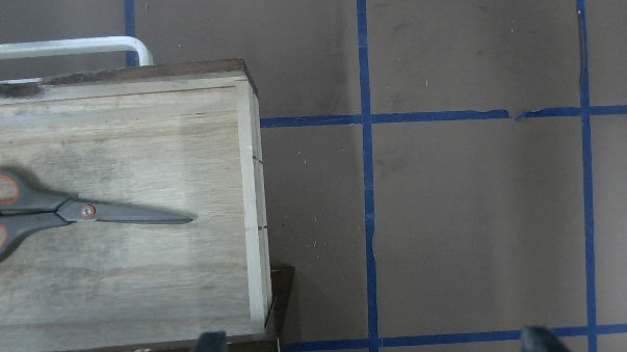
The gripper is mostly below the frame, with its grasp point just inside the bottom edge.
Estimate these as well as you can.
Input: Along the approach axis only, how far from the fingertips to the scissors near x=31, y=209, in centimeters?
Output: 21.0cm
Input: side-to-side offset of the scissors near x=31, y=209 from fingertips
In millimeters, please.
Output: left 248mm
